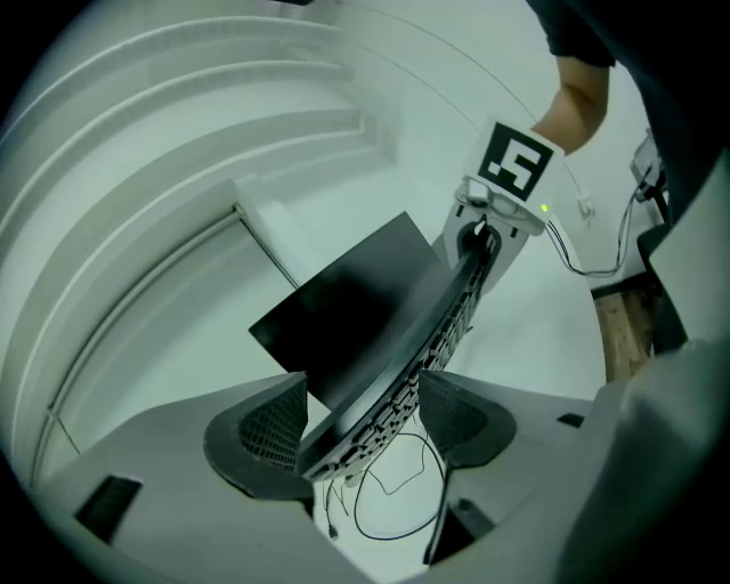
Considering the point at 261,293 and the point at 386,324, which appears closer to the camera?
the point at 386,324

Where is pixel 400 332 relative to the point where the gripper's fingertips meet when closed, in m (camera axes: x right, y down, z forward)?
(0.093, 0.060, 0.352)

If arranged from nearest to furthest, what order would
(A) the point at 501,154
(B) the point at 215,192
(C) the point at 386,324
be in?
(A) the point at 501,154, (C) the point at 386,324, (B) the point at 215,192

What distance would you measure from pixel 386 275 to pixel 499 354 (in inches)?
15.41

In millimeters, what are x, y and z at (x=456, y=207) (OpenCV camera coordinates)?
(112, -102, 183)

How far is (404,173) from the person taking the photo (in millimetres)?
1064

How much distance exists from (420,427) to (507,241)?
0.469 metres

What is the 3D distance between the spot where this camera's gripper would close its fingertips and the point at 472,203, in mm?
193

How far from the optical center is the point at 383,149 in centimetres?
103.8

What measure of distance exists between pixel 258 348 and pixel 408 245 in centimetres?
71.6

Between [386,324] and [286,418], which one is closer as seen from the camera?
[286,418]

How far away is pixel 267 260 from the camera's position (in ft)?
2.423

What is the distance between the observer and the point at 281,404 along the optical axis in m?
0.059

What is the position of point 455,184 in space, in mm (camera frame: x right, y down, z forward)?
(571, -670, 906)

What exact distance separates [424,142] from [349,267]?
1078mm

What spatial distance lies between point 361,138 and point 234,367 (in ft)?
5.268

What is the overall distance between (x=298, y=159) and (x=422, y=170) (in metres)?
0.779

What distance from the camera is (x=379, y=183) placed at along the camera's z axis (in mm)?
958

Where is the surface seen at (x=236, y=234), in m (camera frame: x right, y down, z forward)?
(-0.612, -0.274, 0.700)

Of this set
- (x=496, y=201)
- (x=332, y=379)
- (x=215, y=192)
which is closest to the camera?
(x=496, y=201)

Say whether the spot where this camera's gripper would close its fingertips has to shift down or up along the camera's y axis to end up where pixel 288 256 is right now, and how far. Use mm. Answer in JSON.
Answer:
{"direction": "up", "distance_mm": 194}

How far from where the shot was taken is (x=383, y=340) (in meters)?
0.429

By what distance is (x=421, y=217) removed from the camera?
3.444ft

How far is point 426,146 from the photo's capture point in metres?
0.881

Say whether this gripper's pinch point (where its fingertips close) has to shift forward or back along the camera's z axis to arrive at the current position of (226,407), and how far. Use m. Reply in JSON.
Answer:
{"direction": "back", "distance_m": 0.070}

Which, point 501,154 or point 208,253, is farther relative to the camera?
point 208,253

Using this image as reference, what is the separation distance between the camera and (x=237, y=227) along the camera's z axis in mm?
709
